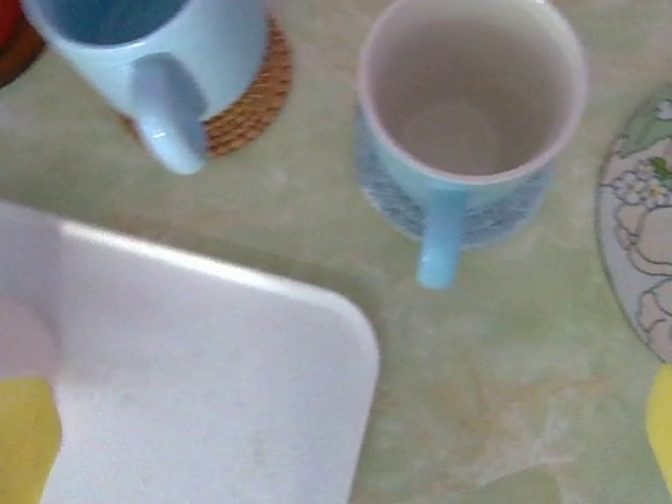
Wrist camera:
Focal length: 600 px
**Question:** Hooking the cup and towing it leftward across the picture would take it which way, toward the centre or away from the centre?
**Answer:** Toward the centre.

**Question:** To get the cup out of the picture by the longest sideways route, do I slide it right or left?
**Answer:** Left.

